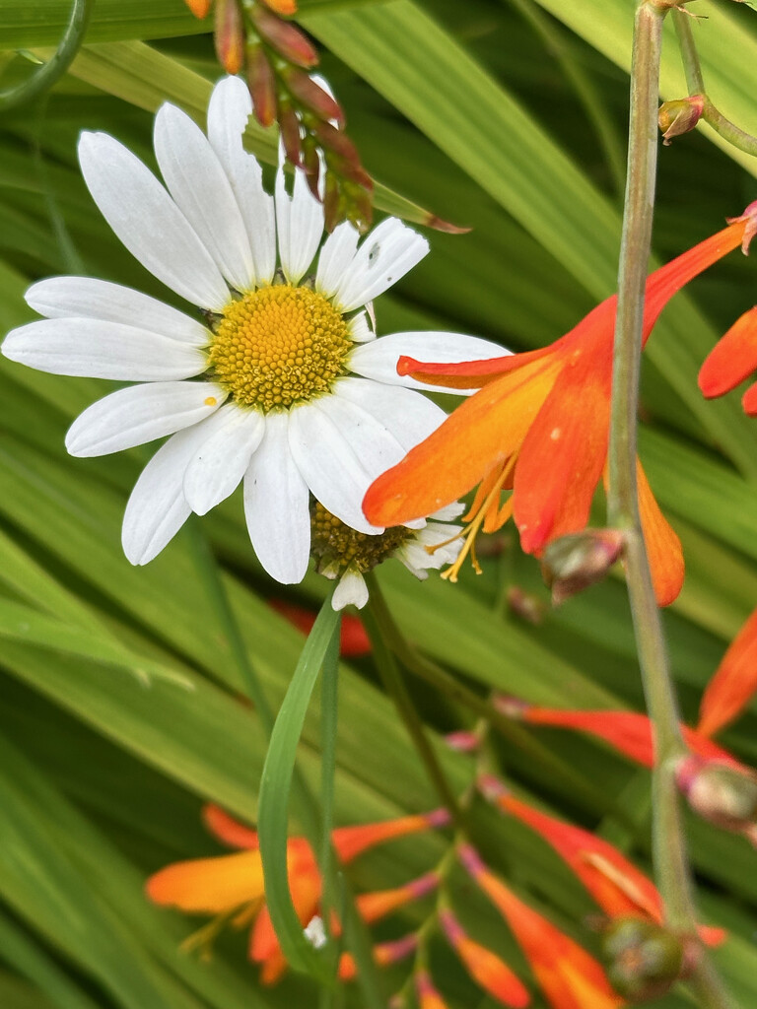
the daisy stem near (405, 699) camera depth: 6.6 inches
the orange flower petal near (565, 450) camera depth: 5.5 inches
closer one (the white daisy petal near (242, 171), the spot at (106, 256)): the white daisy petal near (242, 171)
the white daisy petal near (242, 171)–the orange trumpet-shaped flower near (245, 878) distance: 4.4 inches
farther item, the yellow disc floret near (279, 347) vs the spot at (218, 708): the spot at (218, 708)
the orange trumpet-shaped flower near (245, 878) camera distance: 8.6 inches
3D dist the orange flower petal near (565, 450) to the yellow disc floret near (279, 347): 1.3 inches
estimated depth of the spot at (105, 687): 9.4 inches
